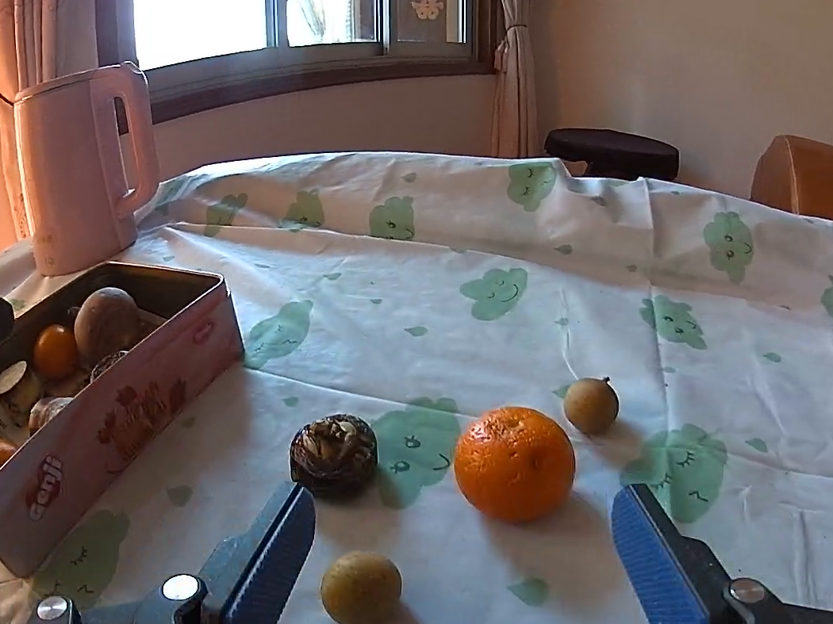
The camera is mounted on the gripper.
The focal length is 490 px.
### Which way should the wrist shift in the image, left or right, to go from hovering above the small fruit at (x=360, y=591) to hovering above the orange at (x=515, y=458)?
right

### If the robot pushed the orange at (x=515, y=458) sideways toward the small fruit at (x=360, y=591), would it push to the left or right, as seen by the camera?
left

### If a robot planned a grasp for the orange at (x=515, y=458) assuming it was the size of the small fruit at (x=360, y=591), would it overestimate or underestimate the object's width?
underestimate

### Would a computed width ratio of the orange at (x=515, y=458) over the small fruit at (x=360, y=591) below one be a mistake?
yes

